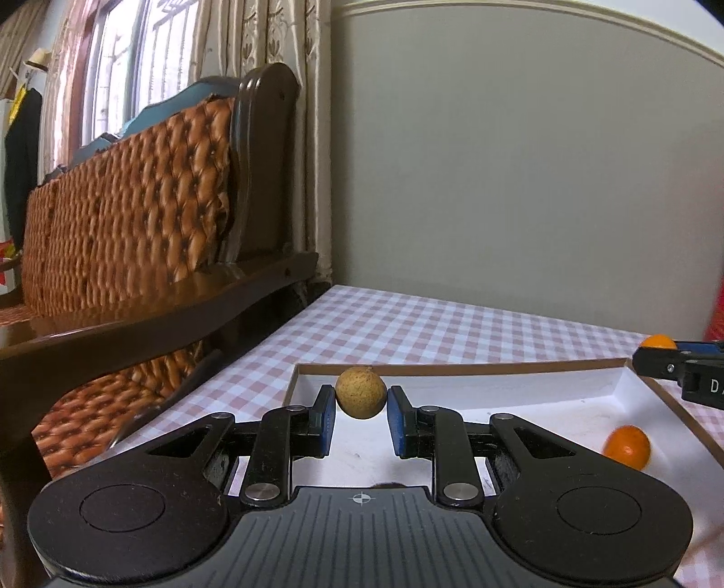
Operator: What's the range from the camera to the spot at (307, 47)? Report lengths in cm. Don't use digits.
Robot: forty-seven centimetres
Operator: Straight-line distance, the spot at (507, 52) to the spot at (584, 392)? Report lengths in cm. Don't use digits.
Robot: fifty-two centimetres
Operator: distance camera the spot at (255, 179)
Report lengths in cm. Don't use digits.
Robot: forty-seven centimetres
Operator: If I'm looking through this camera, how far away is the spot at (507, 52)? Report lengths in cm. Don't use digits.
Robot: thirty-nine centimetres
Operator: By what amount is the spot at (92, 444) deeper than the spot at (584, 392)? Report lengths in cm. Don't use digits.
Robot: seven centimetres
